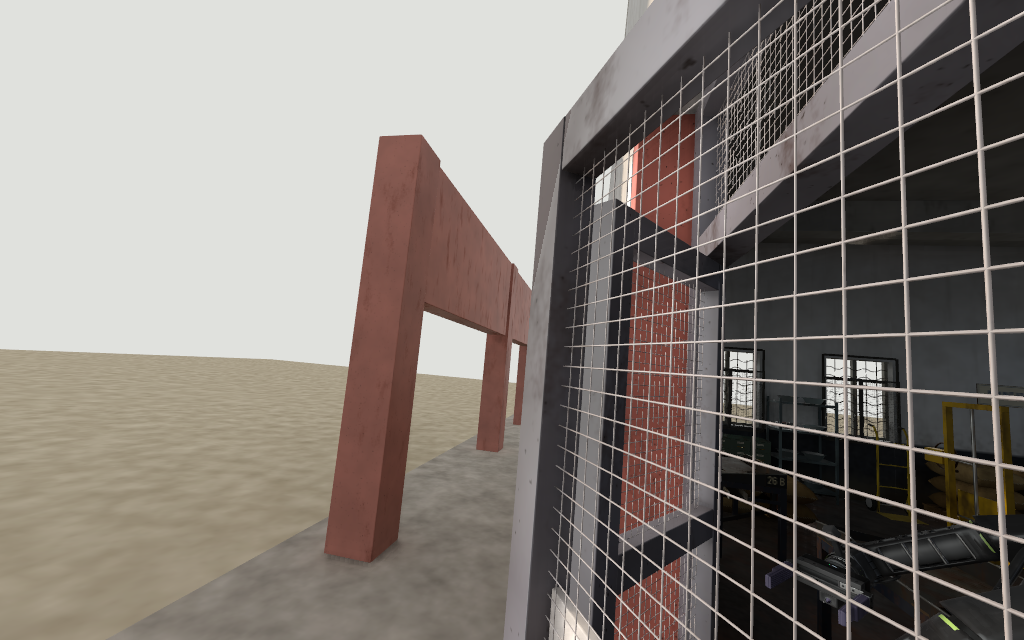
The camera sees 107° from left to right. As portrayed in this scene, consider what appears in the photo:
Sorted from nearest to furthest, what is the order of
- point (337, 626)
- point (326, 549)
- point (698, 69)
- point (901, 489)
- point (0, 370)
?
point (698, 69) < point (337, 626) < point (326, 549) < point (901, 489) < point (0, 370)

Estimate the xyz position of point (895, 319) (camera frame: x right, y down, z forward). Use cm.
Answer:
(585.0, -0.8, 585.7)

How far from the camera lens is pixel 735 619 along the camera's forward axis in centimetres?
254.5

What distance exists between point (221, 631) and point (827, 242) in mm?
8263

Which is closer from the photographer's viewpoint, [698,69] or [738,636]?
[698,69]

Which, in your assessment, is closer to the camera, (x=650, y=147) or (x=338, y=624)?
(x=650, y=147)

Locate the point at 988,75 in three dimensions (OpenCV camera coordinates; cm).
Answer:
(343.2, -176.1, 276.5)

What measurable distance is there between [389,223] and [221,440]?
5.68 m

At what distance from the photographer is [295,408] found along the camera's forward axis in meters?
10.23

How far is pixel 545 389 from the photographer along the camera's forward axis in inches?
15.37

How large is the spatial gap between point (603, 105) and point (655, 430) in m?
0.86

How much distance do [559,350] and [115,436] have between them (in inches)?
340.06

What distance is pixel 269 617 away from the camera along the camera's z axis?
2.19 m

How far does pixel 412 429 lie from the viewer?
8.72 meters

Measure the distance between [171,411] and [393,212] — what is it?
8.79 meters

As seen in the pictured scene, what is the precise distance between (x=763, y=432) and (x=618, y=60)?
23.395 ft

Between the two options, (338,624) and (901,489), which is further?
(901,489)

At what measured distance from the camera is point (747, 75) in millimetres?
869

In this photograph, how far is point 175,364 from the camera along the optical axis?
72.137ft

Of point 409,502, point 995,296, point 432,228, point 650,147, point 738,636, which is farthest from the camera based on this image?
point 995,296

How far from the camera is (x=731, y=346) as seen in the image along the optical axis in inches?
246.69

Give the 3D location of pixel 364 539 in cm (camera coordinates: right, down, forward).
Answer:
(-110.3, 164.1, 287.0)

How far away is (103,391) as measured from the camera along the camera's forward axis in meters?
10.29
